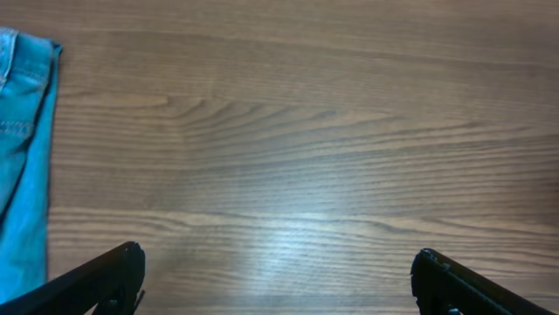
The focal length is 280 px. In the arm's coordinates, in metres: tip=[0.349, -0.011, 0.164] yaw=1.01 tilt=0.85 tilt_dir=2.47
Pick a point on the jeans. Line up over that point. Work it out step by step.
Jeans: pixel (30, 52)
Spot straight below the gripper: (253, 267)
Offset right in the picture ≈ -0.215 m
Offset up in the picture ≈ 0.179 m
Picture right, in the arm's axes = (cos(yaw), sin(yaw)) = (cos(1.01), sin(1.01)) = (0.532, 0.847)
Picture up, in the arm's axes = (-sin(yaw), cos(yaw)) = (-0.847, 0.532)
Move = offset right · picture right + offset up · picture up = -0.215 · (0.532, 0.847) + 0.179 · (-0.847, 0.532) = (-0.266, -0.087) m
Target = tip + move = (0.349, -0.011) + (-0.266, -0.087) = (0.083, -0.098) m
Length of the move = √((-0.266)² + (-0.087)²) = 0.280 m
Already lined up (within 0.02 m)? 0.280 ≥ 0.02, so no
